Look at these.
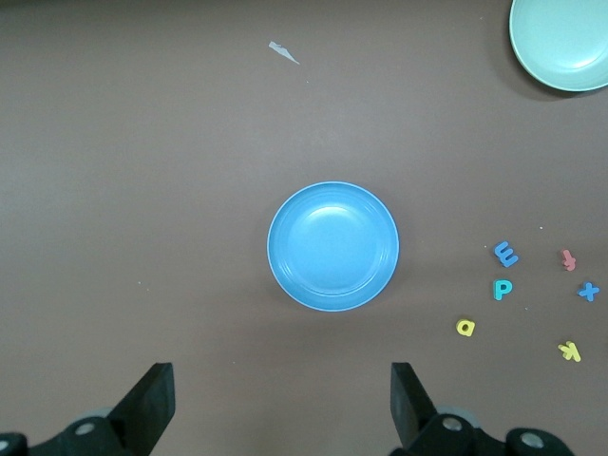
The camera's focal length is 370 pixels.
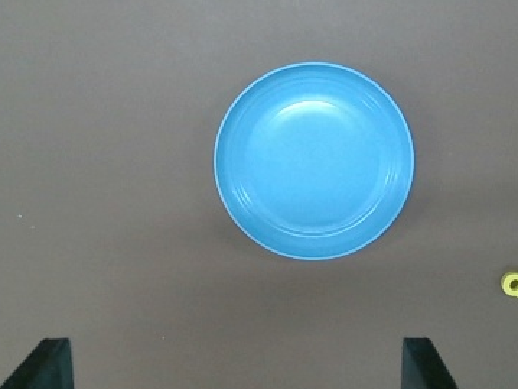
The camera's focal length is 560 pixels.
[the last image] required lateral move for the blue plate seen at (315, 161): right
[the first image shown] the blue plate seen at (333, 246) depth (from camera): 57.2cm
